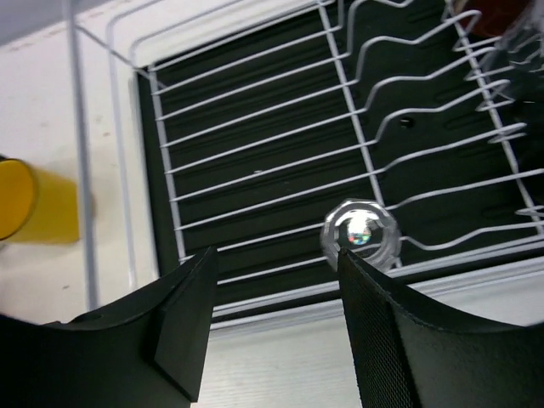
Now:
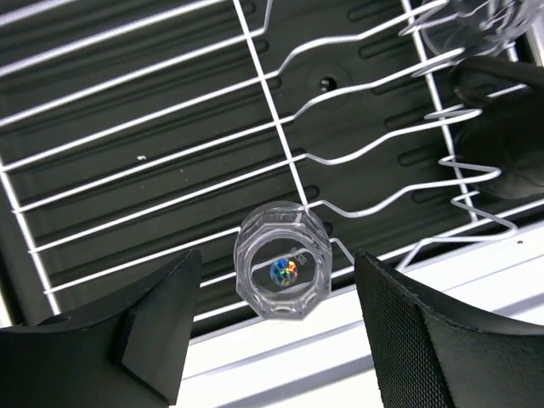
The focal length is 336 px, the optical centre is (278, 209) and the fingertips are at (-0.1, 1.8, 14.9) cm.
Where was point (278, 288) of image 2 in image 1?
[353, 246]
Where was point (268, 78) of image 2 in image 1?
[357, 114]
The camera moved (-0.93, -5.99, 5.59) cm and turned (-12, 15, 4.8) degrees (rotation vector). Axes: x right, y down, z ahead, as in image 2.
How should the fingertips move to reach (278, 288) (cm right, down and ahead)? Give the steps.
Match in image 1: (353, 246)
Lens distortion: small
Corrected for the turn = (353, 246) rotated by (12, -15, -4.8) degrees = (263, 172)
Shift in y = 172 − 288 = -116 px
Pixels from centre = 172 − 209 = -37 px
Depth = (focal length × move down − pixels from centre × move ahead) / shift = (336 × (-5.99) − (-37) × 5.59) / (-116) = (-2012.64 − (-206.83)) / (-116) = -1805.81 / (-116) = 15.6 cm
Right of the camera = (x − centre x) × depth / focal length = (278 − 278) × 15.6 / 336 = 0.0 cm
Down from the camera = (y − centre y) × depth / focal length = (288 − 209) × 15.6 / 336 = 3.7 cm
From the fingertips = (right, down, depth) − fingertips = (0.0, 3.7, 15.6) − (-0.1, 1.8, 14.9) = (0.1, 1.9, 0.7) cm
Between the fingers? maybe
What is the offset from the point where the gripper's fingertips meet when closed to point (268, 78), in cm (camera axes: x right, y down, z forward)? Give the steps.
Match in image 1: (357, 114)
Lens distortion: small
Corrected for the turn = (357, 114) rotated by (12, -15, -4.8) degrees = (259, 32)
Shift in y = 32 − 78 = -46 px
Pixels from centre = 32 − 209 = -177 px
Depth = (focal length × move down − pixels from centre × move ahead) / shift = (336 × (-5.99) − (-177) × 5.59) / (-46) = (-2012.64 − (-989.43)) / (-46) = -1023.21 / (-46) = 22.2 cm
Right of the camera = (x − centre x) × depth / focal length = (268 − 278) × 22.2 / 336 = -0.7 cm
Down from the camera = (y − centre y) × depth / focal length = (78 − 209) × 22.2 / 336 = -8.7 cm
From the fingertips = (right, down, depth) − fingertips = (-0.7, -8.7, 22.2) − (-0.1, 1.8, 14.9) = (-0.6, -10.5, 7.3) cm
Between the fingers? no
